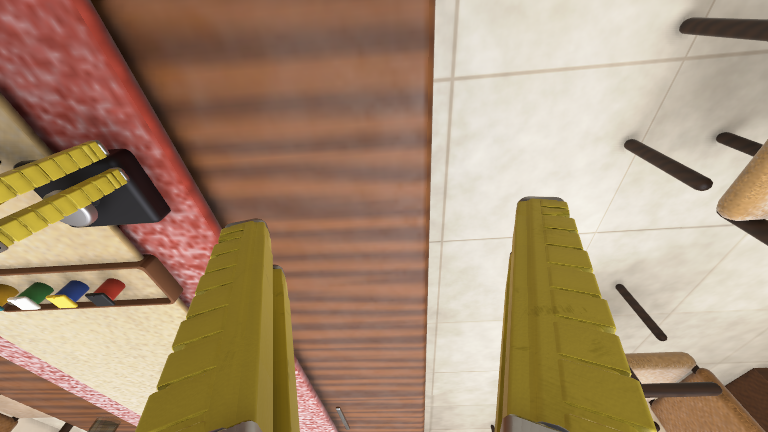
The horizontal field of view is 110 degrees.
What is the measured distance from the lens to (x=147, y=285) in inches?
16.75

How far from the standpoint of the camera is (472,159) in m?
1.18

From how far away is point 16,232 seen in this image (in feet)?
0.71

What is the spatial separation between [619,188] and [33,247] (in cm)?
182.2

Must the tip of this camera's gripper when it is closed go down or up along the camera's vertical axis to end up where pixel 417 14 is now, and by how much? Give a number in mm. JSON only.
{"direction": "up", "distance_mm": 199}

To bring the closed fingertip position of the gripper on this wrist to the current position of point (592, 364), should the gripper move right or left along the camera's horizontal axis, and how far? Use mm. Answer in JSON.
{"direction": "right", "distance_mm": 41}

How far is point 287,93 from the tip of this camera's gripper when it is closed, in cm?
23.1

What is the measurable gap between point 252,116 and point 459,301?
1.76 metres

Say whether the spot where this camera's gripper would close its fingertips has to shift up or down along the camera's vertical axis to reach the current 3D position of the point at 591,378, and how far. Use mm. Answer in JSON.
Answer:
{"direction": "down", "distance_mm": 18}

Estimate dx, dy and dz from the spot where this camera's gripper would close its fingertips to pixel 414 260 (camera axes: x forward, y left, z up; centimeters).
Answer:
(29.9, -4.6, -5.8)

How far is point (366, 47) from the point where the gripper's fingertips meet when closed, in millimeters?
215

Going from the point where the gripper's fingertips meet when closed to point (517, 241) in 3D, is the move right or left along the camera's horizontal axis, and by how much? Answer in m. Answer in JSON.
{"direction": "right", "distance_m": 0.045}

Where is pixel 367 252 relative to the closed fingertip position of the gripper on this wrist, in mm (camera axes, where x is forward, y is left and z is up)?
(289, 30, -44)

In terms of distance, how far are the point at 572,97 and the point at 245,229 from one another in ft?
4.17

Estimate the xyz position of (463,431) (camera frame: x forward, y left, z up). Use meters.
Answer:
(3.445, -1.004, -2.721)

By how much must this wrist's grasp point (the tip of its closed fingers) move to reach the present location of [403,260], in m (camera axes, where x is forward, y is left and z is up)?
(0.299, -0.028, -0.058)

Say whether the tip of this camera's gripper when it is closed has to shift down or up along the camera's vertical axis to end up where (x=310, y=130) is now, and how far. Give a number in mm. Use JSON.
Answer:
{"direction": "up", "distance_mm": 113}

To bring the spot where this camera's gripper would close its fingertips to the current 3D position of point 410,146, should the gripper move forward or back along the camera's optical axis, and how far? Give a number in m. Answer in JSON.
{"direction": "forward", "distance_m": 0.180}

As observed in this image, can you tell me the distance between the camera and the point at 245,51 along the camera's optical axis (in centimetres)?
26.8

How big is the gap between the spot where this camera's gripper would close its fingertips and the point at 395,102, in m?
0.20
